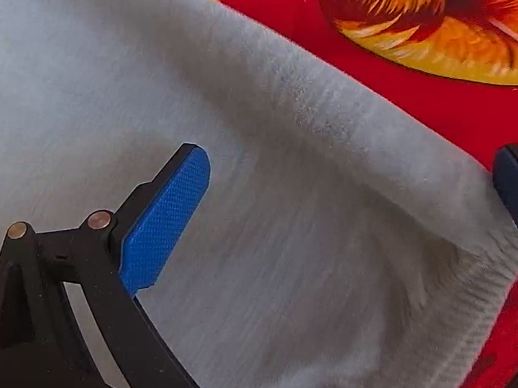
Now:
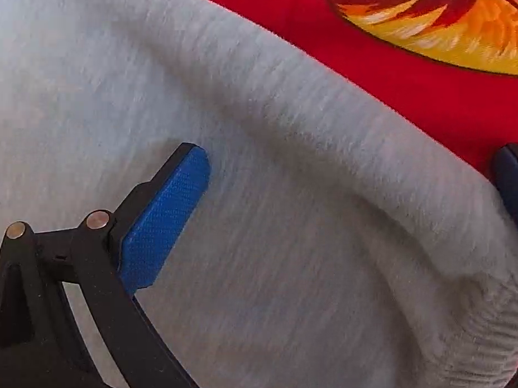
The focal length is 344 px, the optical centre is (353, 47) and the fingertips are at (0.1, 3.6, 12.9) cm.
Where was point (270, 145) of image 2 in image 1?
[278, 132]
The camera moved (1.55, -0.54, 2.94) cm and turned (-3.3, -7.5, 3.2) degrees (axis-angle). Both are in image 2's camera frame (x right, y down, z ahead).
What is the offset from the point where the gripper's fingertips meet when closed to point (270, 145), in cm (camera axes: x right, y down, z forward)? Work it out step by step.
In image 1: (278, 132)
Lens distortion: small
Corrected for the turn = (278, 132) rotated by (3.3, 7.5, -3.2) degrees = (329, 113)
Shift in x = 329 − 270 = 59 px
Pixels from centre = 329 − 353 = -24 px
Depth = (focal length × move right − pixels from centre × move ahead) ÷ shift = (344 × 1.55 − (-24) × 2.94) ÷ 59 = (533.2 − (-70.56)) ÷ 59 = 603.76 ÷ 59 = 10.2 cm
Right of the camera ≈ -2.6 cm
Down from the camera ≈ 3.1 cm
Offset = (right, down, depth) − fingertips = (-2.6, 3.1, 10.2) − (0.1, 3.6, 12.9) = (-2.7, -0.5, -2.7) cm
Between the fingers? maybe
